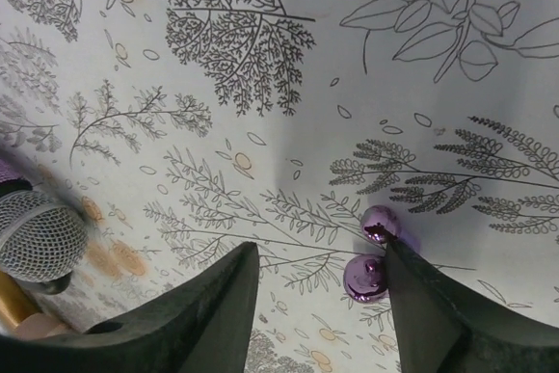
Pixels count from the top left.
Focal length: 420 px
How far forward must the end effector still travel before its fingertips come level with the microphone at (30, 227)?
Roughly 5.4 cm.
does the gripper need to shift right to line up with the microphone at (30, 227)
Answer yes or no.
No
